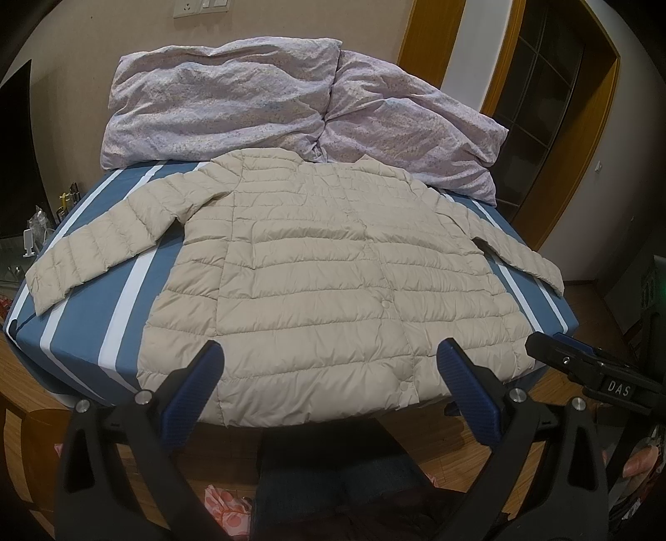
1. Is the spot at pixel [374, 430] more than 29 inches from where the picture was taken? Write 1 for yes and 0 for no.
0
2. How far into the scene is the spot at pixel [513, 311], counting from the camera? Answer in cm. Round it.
34 centimeters.
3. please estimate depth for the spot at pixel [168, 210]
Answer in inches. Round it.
13 inches.
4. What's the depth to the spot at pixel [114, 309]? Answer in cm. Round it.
24 centimeters.
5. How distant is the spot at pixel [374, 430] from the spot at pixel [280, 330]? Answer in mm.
357 millimeters.
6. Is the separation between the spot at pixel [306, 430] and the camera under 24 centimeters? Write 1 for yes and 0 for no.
0
